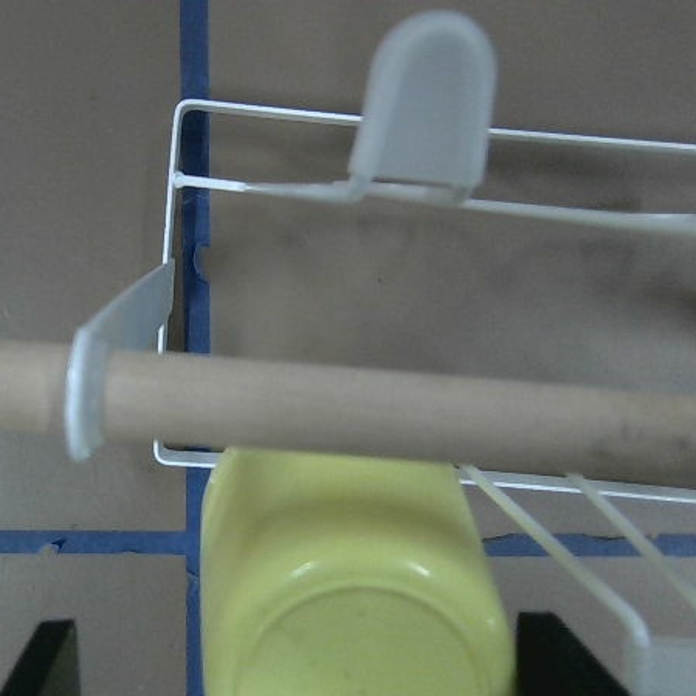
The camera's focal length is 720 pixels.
Question: Looking at this frame, how far are the fingertips from the cup at column 360, row 619? Report lengths in cm.
Answer: 3.9 cm.

